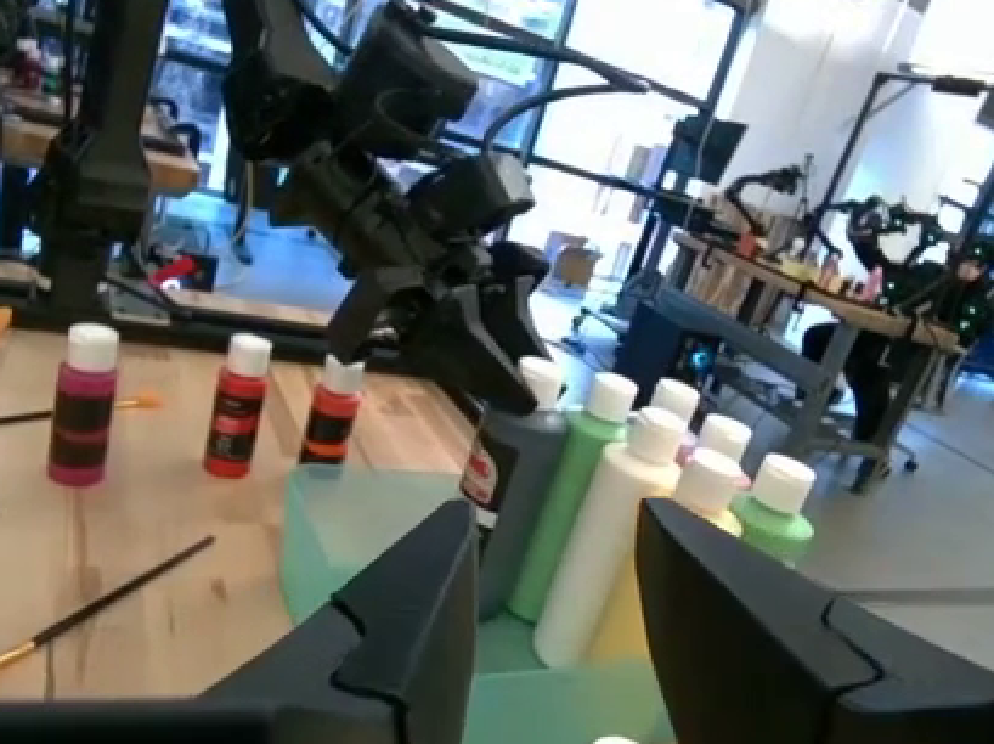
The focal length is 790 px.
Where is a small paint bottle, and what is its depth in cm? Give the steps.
Location: (91, 370)
Edge pixels: (72, 486), (95, 324)
Span in the image = √((95 - 72)² + (486 - 324)²) = 164 px
Actual span ≈ 10.4 cm
Distance from the camera = focal length · actual span / span in the image = 790 · 10.4 / 164 = 50.1 cm
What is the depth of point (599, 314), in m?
4.736
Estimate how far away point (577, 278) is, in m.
5.281
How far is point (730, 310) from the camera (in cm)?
362.9
